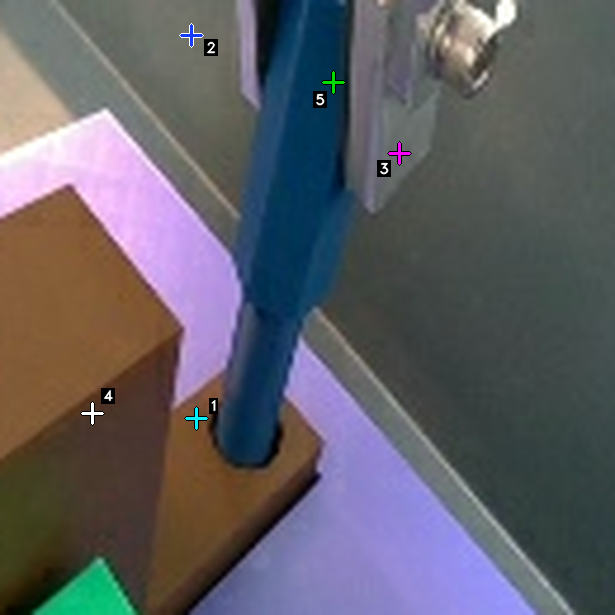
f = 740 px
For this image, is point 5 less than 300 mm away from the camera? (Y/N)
Y
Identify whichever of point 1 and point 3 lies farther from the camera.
point 1
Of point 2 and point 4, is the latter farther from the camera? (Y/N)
N
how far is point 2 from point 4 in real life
~259 mm
